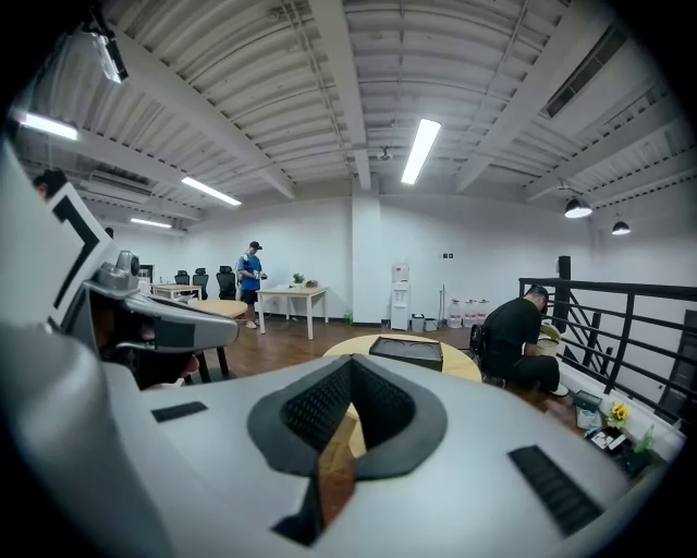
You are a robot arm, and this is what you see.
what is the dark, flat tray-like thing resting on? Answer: the round wooden table
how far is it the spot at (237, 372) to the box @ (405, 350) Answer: 1.83 m
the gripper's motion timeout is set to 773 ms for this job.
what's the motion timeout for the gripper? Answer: the motion timeout is 773 ms.
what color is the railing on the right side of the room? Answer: the railing is black.
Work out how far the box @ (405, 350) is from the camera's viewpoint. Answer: 0.52 m
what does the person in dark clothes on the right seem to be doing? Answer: crouching and handling something by the railing
